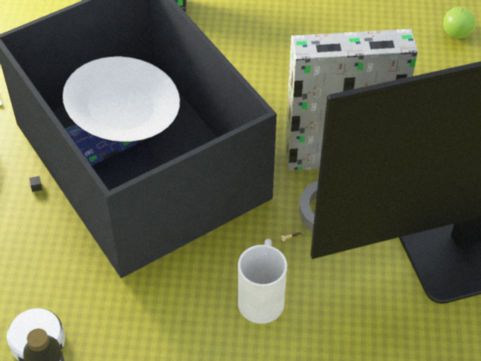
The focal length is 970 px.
Q1. Estimate the camera's range to point (26, 34). Use a full sentence.
A1. In this image, the depth of point (26, 34) is roughly 1.64 m.

Q2. Judge whether point (406, 68) lies more than 0.9 m away from the camera.
A2. yes

Q3. What is the true 3D distance from the mug seen at (261, 271) to the block seen at (35, 183)? Use a full sentence.
A3. A string stretched from the mug seen at (261, 271) to the block seen at (35, 183) would measure 0.43 m.

Q4. What's the depth of the block seen at (35, 183) in this frame? Use a full sentence.
A4. The block seen at (35, 183) sits 1.67 m from the camera.

